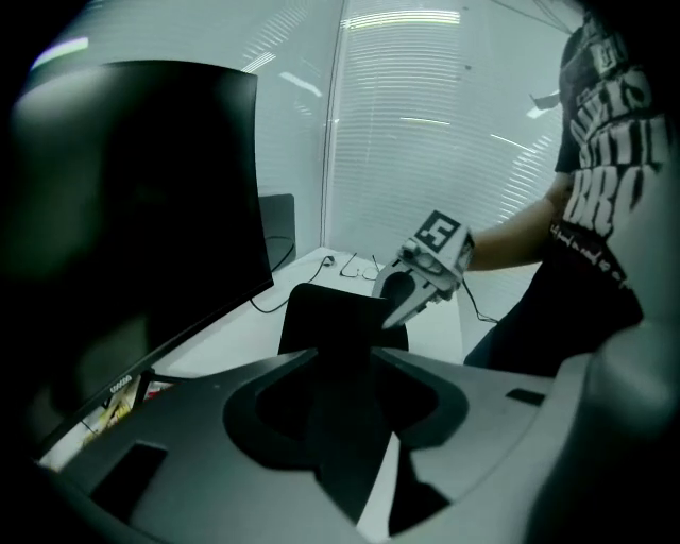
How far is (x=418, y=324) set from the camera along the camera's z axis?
0.386 m

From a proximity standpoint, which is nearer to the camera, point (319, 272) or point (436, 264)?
point (436, 264)

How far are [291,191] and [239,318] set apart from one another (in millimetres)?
439

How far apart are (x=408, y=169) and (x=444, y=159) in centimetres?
12.9

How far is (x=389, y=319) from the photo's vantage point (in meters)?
0.219

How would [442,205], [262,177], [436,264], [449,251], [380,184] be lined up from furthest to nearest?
1. [380,184]
2. [442,205]
3. [262,177]
4. [436,264]
5. [449,251]

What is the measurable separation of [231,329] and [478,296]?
843mm

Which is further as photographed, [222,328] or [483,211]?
[483,211]

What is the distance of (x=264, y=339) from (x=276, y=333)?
0.031 m

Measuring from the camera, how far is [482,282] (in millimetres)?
510

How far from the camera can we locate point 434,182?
467mm

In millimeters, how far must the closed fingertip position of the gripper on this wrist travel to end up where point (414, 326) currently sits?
336

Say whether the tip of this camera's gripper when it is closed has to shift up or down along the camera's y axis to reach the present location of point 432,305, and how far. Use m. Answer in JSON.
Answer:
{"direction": "down", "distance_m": 0.053}

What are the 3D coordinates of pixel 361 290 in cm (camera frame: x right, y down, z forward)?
(6.1, 6.1, 49.6)

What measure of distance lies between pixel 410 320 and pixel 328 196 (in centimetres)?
59.1

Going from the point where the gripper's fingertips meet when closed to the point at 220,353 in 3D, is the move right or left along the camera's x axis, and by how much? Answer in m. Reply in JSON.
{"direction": "left", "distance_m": 0.260}

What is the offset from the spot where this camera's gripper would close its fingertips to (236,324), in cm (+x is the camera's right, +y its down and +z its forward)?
(-26.1, 7.5, 22.2)

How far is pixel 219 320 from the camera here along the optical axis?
13.09 inches

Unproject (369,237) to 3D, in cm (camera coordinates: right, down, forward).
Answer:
(11.4, -14.4, 66.8)

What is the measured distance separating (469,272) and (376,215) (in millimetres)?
429

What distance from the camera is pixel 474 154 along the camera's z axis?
1.191 ft

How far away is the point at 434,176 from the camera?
460mm

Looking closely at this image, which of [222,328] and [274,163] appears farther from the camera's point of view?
[274,163]

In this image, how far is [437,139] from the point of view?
0.398 meters

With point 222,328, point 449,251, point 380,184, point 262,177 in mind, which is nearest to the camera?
point 449,251

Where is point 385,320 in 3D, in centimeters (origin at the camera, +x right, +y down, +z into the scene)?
(6.1, 7.1, 22.0)

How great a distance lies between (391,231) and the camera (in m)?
0.613
